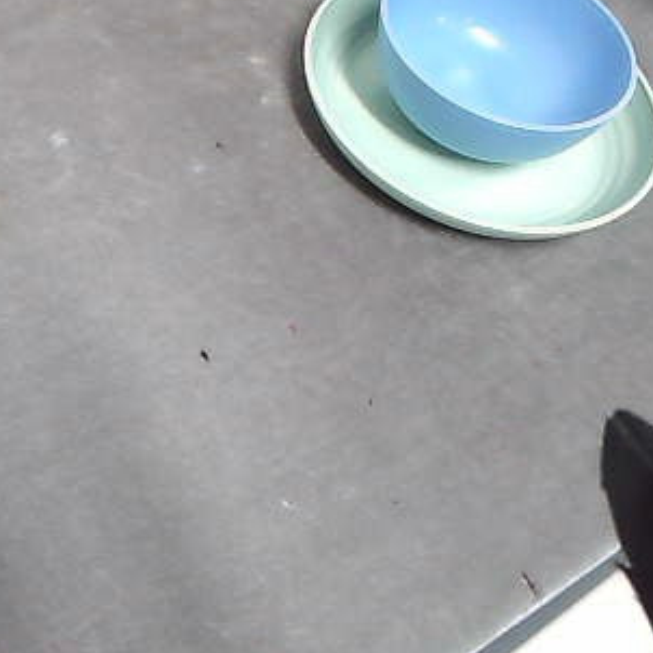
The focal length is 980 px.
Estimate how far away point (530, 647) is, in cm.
37.1
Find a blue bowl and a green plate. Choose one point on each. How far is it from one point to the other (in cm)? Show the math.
Blue bowl: at (507, 61), depth: about 54.9 cm
Green plate: at (576, 191), depth: about 51.5 cm
Difference across the image: about 7.8 cm
Depth difference = 54.9 - 51.5 = 3.4 cm
Distance = sqrt(difference across the image^2 + depth difference^2) = sqrt(7.8^2 + 3.4^2) = 8.5 cm
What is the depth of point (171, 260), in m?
0.445
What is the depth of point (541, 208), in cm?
50.4
